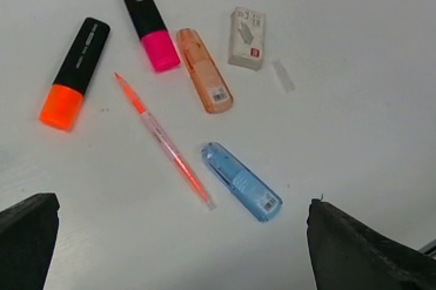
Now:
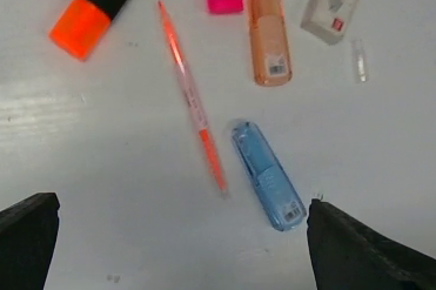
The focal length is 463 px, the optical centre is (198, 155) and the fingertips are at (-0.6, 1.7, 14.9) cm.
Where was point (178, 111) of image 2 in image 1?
[152, 150]
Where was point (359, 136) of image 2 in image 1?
[304, 132]
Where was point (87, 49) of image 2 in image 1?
[70, 121]
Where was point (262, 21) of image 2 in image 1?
[197, 66]
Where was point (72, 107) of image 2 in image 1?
[69, 166]
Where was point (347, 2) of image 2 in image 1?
[256, 36]
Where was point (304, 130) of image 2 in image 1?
[259, 138]
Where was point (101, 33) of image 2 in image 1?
[78, 106]
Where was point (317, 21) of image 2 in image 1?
[238, 53]
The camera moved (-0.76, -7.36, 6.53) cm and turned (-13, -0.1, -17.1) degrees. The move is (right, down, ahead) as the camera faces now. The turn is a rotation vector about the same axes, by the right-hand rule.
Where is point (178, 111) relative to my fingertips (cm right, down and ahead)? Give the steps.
Same point in image 1: (152, 150)
Lens distortion: small
With the camera's turn undone = (152, 150) rotated by (13, 0.1, 17.1) degrees = (171, 31)
Disparity in y = 31 - 111 = -80 px
Pixels from centre = 31 - 155 = -124 px
Depth = (focal length × move down - pixels from centre × move ahead) / disparity = (463 × (-7.36) - (-124) × 6.53) / (-80) = (-3407.68 - (-809.72)) / (-80) = -2597.96 / (-80) = 32.5 cm
Right of the camera = (x - centre x) × depth / focal length = (178 - 198) × 32.5 / 463 = -1.4 cm
Down from the camera = (y - centre y) × depth / focal length = (111 - 155) × 32.5 / 463 = -3.1 cm
Offset = (right, down, depth) - fingertips = (-1.4, -3.1, 32.5) - (-0.6, 1.7, 14.9) = (-0.8, -4.8, 17.6) cm
Is that point where the fingertips would close? no
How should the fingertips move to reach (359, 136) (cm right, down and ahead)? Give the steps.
Same point in image 1: (304, 132)
Lens distortion: small
With the camera's turn undone = (304, 132) rotated by (13, 0.1, 17.1) degrees = (326, 59)
Disparity in y = 59 - 136 = -77 px
Pixels from centre = 59 - 155 = -96 px
Depth = (focal length × move down - pixels from centre × move ahead) / disparity = (463 × (-7.36) - (-96) × 6.53) / (-77) = (-3407.68 - (-626.88)) / (-77) = -2780.8 / (-77) = 36.1 cm
Right of the camera = (x - centre x) × depth / focal length = (359 - 198) × 36.1 / 463 = 12.6 cm
Down from the camera = (y - centre y) × depth / focal length = (136 - 155) × 36.1 / 463 = -1.5 cm
Offset = (right, down, depth) - fingertips = (12.6, -1.5, 36.1) - (-0.6, 1.7, 14.9) = (13.2, -3.2, 21.2) cm
Is that point where the fingertips would close? no
